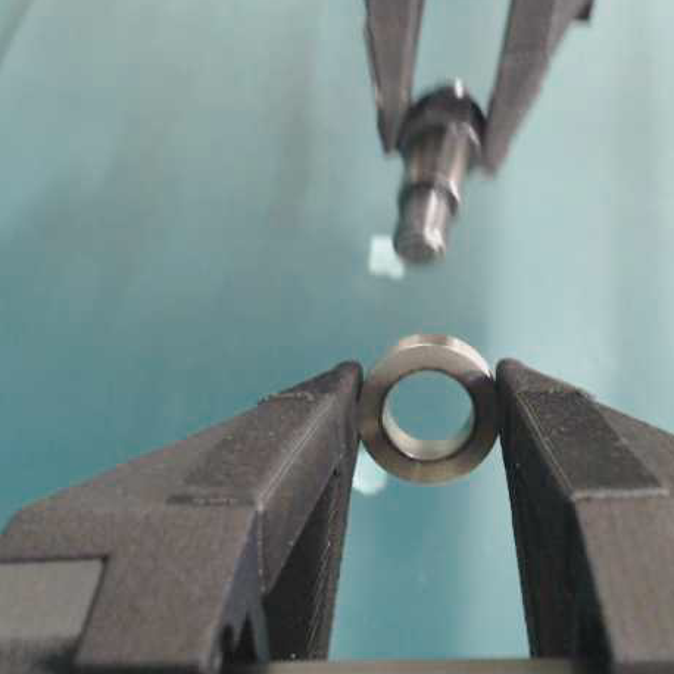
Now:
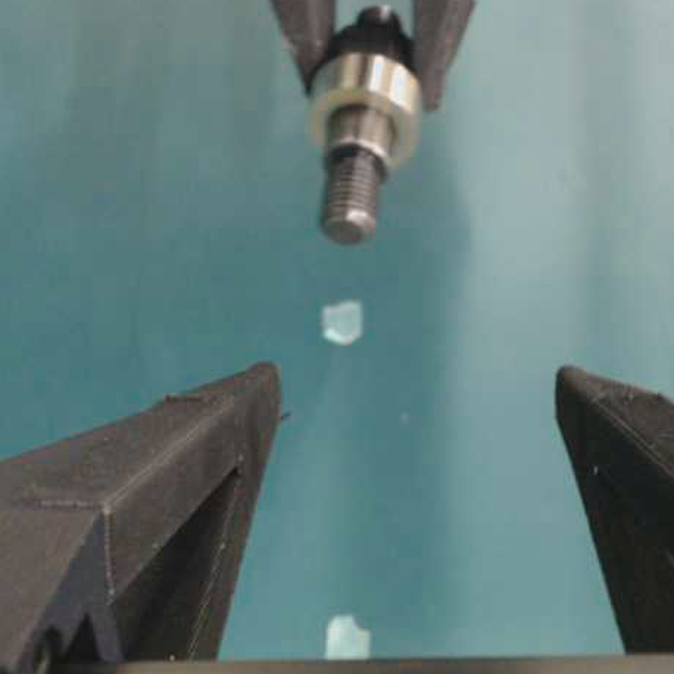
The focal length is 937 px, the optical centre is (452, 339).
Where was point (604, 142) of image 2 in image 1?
[640, 281]
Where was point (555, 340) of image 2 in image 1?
hidden
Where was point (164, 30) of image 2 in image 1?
[198, 111]
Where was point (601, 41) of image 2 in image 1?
[639, 189]
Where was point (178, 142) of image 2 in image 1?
[197, 217]
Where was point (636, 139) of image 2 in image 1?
[673, 283]
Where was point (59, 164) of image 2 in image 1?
[64, 219]
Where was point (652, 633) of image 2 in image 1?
on the gripper
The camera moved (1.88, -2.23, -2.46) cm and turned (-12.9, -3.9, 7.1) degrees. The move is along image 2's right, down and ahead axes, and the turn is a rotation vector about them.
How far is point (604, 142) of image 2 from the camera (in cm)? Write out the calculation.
Match in image 1: (640, 281)
Lens distortion: small
Without the rotation = (640, 281) rotated by (12.9, 3.9, -7.1) degrees = (695, 31)
Parallax in y = 31 - 142 = -111 px
Pixels from centre = 31 - 339 = -308 px
Depth = (focal length · move down - pixels from centre · move ahead) / parallax = (937 · (-2.23) - (-308) · (-2.46)) / (-111) = (-2089.51 - 757.68) / (-111) = -2847.19 / (-111) = 25.7 cm
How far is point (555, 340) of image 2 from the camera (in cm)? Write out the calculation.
Match in image 1: hidden, so can't triangulate
Depth ≈ 23.8 cm
